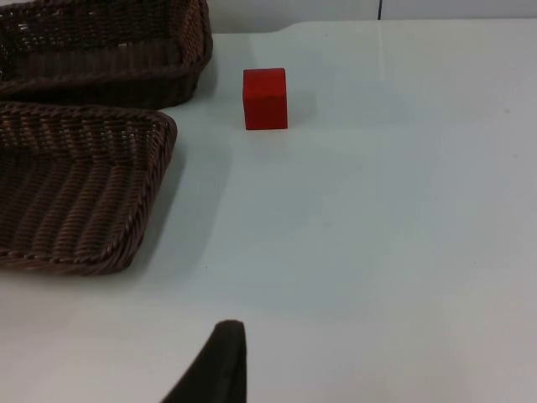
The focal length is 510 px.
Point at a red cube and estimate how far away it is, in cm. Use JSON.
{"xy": [265, 98], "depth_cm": 55.6}
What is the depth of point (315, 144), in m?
0.57
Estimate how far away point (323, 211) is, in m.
0.51
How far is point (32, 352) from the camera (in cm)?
42.9
